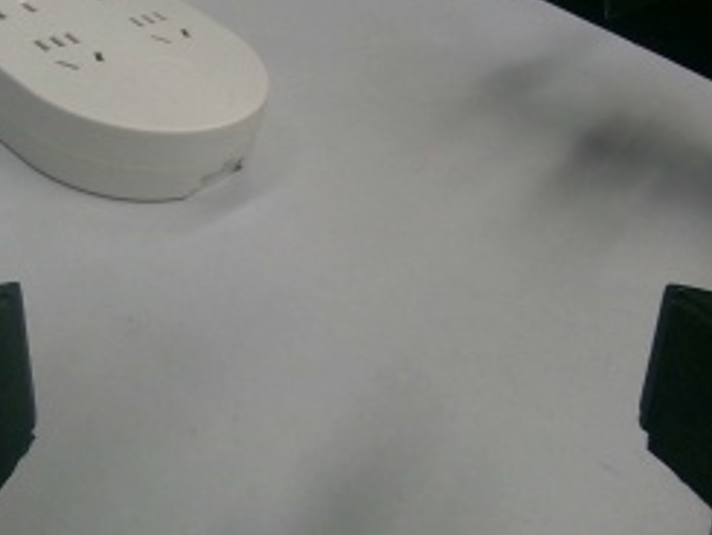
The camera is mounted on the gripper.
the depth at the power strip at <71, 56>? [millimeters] Somewhere near 206 mm.
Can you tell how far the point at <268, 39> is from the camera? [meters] 0.335 m or so.
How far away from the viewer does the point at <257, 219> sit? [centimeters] Estimated at 22.7 cm.
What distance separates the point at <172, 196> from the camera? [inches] The point at <172, 196> sits about 8.5 in away.
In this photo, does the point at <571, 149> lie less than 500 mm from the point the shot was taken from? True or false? true
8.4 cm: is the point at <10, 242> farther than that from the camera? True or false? true
